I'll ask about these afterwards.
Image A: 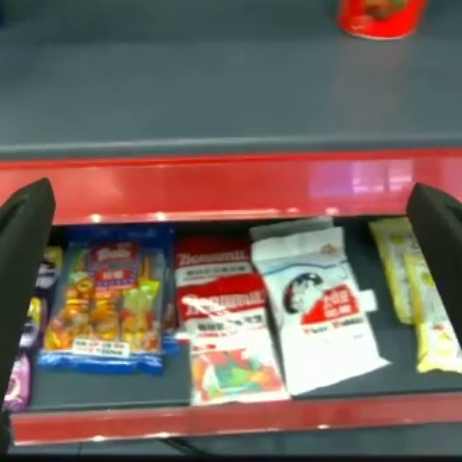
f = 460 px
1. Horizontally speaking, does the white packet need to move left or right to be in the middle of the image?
left
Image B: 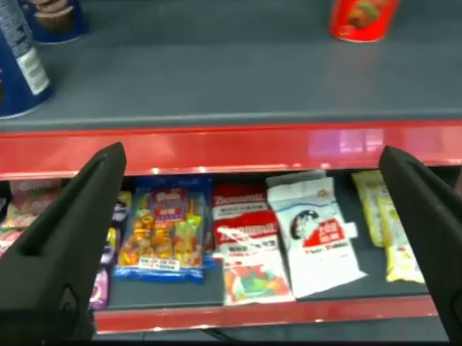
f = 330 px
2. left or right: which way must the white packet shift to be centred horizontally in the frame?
left
